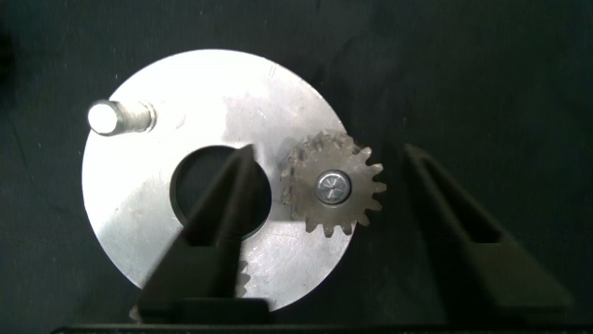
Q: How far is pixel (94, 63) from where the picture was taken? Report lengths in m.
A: Around 0.145 metres.
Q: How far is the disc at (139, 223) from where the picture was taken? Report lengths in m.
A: Around 0.153 metres.
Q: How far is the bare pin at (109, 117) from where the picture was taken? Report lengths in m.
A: Around 0.126 metres.
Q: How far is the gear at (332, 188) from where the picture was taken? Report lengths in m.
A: Around 0.115 metres.
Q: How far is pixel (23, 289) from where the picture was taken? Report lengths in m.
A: Around 0.168 metres.
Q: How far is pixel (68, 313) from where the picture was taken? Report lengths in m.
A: Around 0.171 metres.
